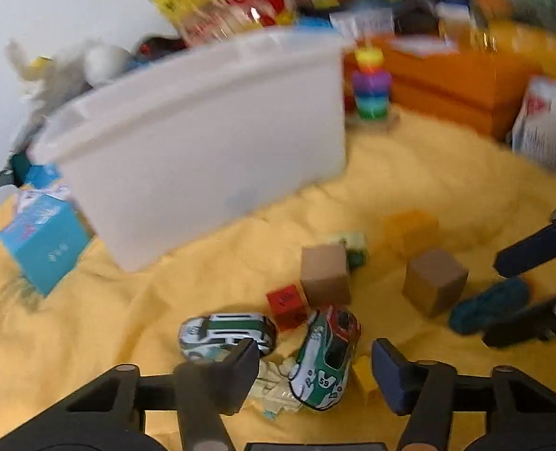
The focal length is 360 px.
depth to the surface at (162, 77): 35.3 cm
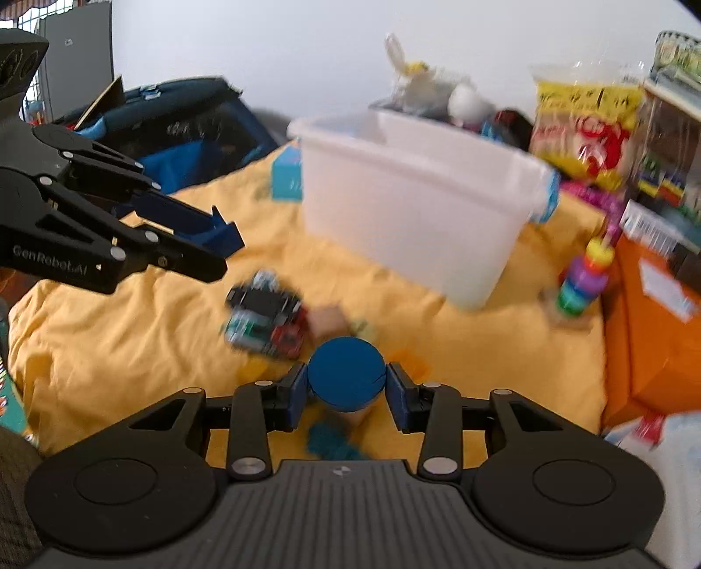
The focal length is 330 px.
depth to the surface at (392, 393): 12.2 cm
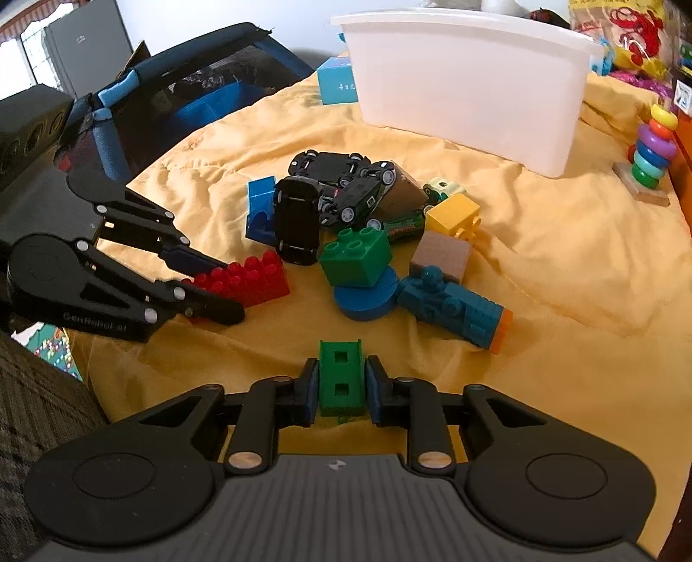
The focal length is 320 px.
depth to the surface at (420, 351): 15.9 cm
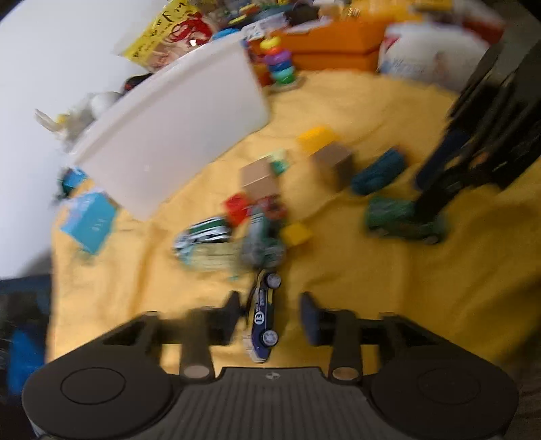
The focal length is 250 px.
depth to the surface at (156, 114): 23.2 cm
